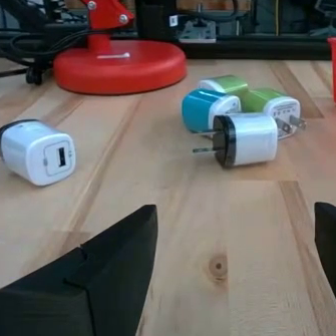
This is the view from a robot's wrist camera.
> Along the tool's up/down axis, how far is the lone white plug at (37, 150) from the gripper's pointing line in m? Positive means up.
0.001
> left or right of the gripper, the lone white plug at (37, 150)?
left
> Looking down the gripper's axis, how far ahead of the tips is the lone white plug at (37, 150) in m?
0.073
